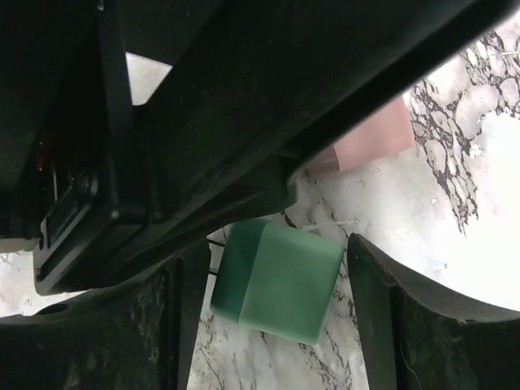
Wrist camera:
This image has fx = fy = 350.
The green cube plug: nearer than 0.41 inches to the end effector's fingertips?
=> no
